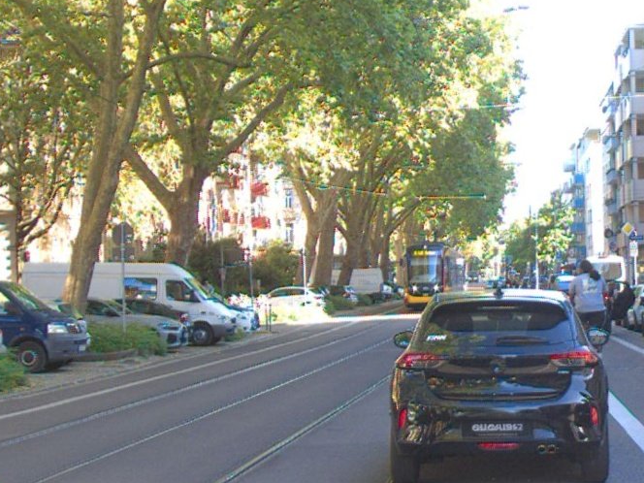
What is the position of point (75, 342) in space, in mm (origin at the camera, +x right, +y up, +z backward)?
(-5248, -2089, -34663)

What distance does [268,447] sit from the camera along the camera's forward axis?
15489mm

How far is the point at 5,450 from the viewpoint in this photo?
1651cm

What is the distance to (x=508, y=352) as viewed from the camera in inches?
447

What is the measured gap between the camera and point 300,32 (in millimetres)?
44032

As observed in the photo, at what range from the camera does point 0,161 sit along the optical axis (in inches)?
2715

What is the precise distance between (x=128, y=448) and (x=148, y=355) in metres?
24.0

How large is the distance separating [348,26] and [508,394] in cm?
3003

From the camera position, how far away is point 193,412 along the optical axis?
2070 centimetres

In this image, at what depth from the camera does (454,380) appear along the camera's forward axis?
447 inches

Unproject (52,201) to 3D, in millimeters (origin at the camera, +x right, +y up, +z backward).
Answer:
(-11693, 1669, -71268)

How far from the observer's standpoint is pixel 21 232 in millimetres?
71641

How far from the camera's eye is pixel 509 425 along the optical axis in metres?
11.2

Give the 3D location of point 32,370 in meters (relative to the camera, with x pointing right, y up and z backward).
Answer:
(-5.43, -2.34, -30.70)
